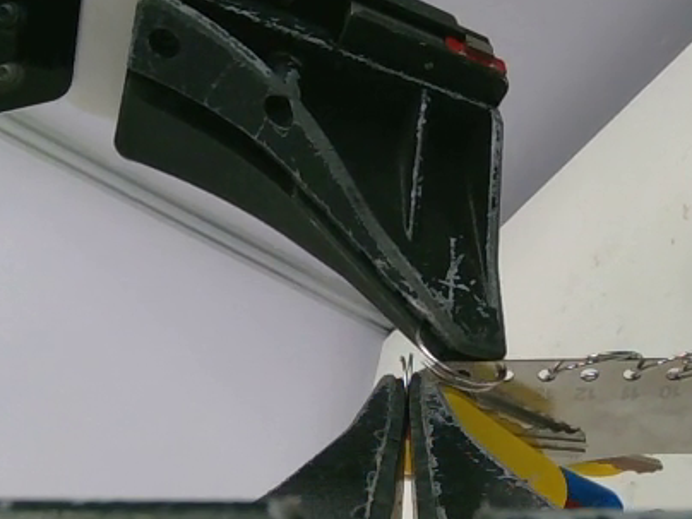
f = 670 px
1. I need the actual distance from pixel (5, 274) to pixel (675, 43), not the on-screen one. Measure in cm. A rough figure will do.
about 77 centimeters
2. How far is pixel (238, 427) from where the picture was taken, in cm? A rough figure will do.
about 83 centimeters
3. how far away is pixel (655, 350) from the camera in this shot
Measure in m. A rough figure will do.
about 0.43 meters
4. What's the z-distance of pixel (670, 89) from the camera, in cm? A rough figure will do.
about 58 centimeters
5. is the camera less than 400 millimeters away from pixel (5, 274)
no
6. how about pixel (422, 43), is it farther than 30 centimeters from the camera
no
